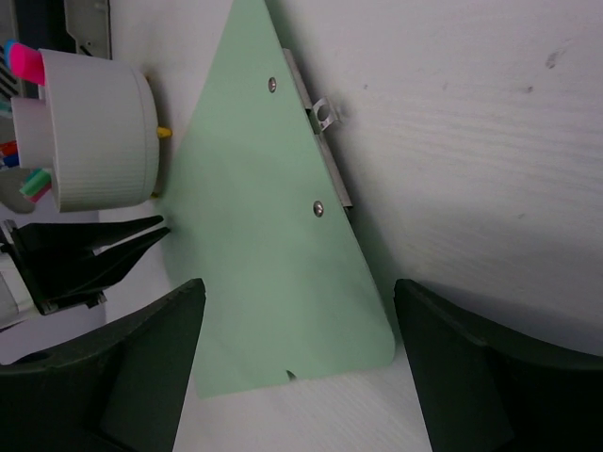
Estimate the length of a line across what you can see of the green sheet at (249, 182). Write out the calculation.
Real size ≈ 21.4 cm
Edge pixels: (217, 52), (298, 376)
Apparent size = √((298 - 217)² + (376 - 52)²) = 334 px
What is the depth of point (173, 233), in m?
0.36
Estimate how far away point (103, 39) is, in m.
0.50
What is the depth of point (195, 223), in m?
0.31
